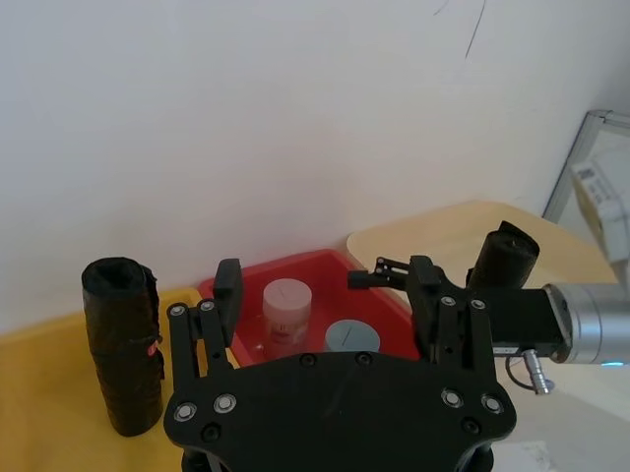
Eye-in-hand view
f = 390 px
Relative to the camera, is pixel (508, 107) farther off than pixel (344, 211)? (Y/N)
Y

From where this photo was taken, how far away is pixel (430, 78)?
19.7 inches

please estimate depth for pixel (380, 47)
17.1 inches

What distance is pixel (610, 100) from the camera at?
33.3 inches

